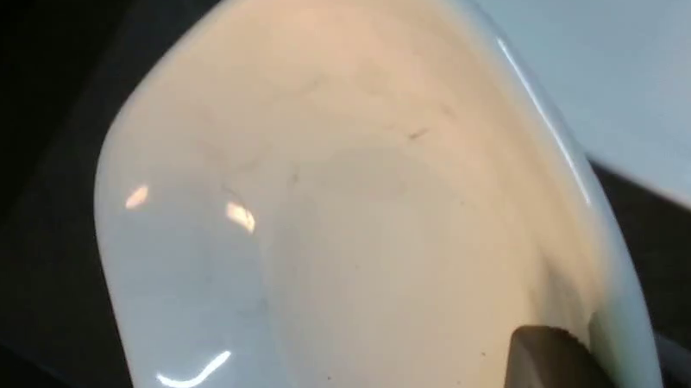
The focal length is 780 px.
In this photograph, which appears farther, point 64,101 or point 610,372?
point 64,101

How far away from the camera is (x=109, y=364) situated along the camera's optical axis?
0.682 ft

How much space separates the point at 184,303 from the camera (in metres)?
0.15

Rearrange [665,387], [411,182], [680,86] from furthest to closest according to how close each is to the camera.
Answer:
[680,86] → [411,182] → [665,387]

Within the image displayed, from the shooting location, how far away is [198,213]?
15.1cm

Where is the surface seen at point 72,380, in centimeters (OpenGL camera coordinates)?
(-7.4, -5.1, -20.7)

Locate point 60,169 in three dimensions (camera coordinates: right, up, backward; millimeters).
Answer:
(-76, 7, -203)

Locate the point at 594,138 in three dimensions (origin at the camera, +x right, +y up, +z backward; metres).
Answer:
(0.059, 0.013, -0.191)

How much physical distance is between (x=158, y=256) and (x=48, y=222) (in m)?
0.07

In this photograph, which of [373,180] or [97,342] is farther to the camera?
[97,342]

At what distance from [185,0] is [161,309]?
86 millimetres

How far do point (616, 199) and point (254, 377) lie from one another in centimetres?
10.3

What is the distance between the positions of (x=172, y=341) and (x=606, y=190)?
11.4 cm

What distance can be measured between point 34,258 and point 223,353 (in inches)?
3.22

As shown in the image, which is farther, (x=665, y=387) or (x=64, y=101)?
(x=64, y=101)

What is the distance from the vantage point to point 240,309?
15.3 cm

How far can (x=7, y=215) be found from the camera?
0.20 metres

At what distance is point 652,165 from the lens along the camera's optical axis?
0.19m

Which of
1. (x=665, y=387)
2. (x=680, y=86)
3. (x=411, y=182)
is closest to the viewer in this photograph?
(x=665, y=387)

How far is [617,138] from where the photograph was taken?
19.1 centimetres

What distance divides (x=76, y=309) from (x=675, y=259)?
0.15m

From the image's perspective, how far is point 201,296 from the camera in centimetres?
15.2

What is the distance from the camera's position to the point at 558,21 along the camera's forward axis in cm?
19.0
